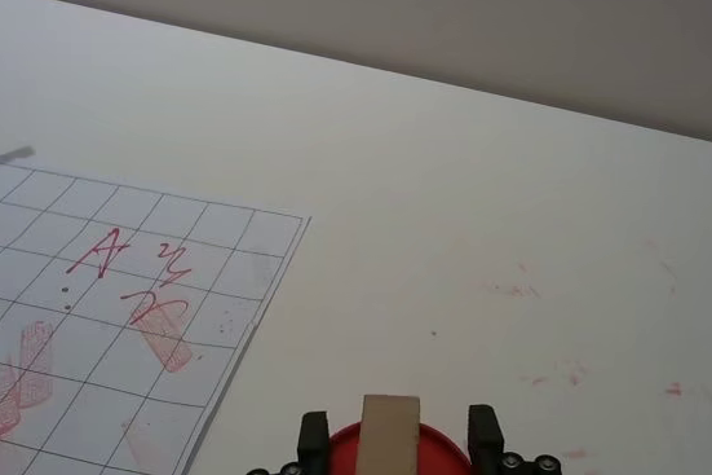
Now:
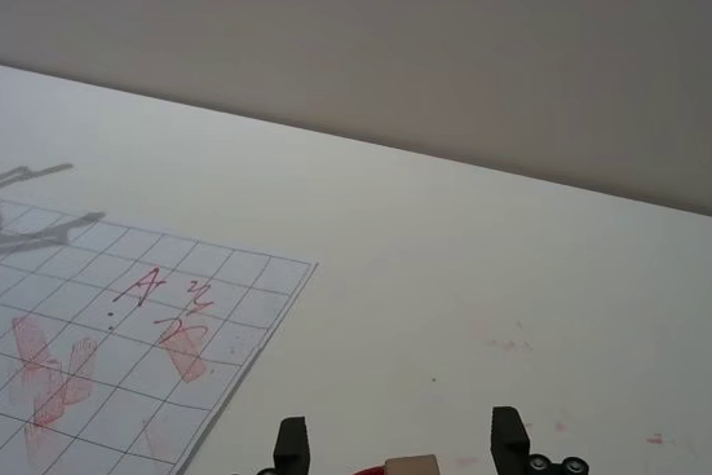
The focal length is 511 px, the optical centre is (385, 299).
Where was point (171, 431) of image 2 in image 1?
[158, 435]
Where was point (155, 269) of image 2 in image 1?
[115, 230]
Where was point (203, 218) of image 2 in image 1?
[167, 163]
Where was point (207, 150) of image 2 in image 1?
[162, 77]
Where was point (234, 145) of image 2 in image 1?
[194, 71]
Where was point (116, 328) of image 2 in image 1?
[75, 306]
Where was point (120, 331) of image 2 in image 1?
[80, 311]
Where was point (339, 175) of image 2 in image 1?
[323, 107]
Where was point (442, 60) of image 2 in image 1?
out of view
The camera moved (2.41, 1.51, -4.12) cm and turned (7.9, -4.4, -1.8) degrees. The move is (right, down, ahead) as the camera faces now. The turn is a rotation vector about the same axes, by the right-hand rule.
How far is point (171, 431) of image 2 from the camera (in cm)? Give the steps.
Match in image 1: (158, 435)
Lens distortion: small
Corrected for the turn = (158, 435) rotated by (-7.9, 4.4, 1.8) degrees = (189, 501)
Disparity in y = 501 - 431 = 70 px
Pixels from centre = 501 - 299 = 202 px
Depth = (focal length × move down - pixels from centre × move ahead) / disparity = (511 × 1.51 - 202 × (-4.12)) / 70 = (771.61 - (-832.24)) / 70 = 1603.85 / 70 = 22.9 cm
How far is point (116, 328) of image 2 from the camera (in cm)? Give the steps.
Match in image 1: (75, 306)
Lens distortion: small
Corrected for the turn = (75, 306) rotated by (-7.9, 4.4, 1.8) degrees = (123, 366)
Disparity in y = 366 - 328 = 38 px
Pixels from centre = 366 - 299 = 67 px
Depth = (focal length × move down - pixels from centre × move ahead) / disparity = (511 × 1.51 - 67 × (-4.12)) / 38 = (771.61 - (-276.04)) / 38 = 1047.65 / 38 = 27.6 cm
